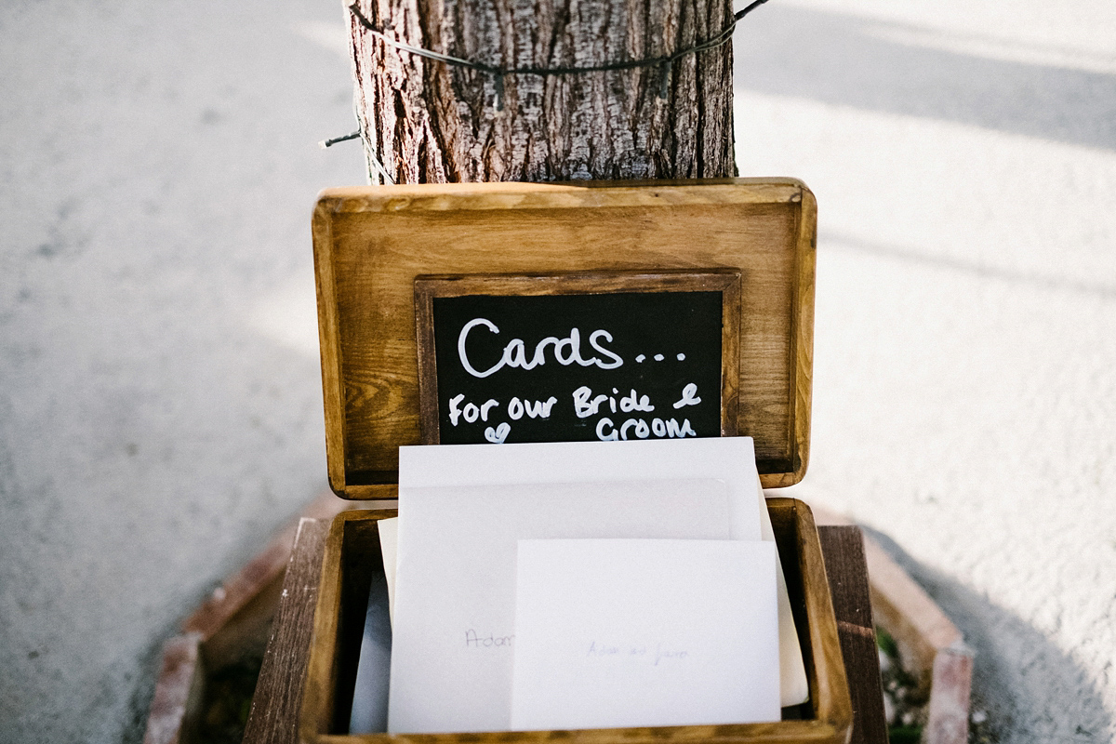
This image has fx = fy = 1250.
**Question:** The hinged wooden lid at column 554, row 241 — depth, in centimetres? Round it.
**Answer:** About 69 cm.

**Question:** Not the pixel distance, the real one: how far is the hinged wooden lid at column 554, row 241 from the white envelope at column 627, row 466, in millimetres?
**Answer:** About 131 mm.

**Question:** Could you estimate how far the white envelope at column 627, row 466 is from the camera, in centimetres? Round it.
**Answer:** About 69 cm.

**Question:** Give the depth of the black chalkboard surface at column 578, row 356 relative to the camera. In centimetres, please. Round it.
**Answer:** About 71 cm.

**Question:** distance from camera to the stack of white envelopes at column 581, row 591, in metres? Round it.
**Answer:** About 0.66 m.

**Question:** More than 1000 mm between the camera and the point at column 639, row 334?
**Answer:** No.

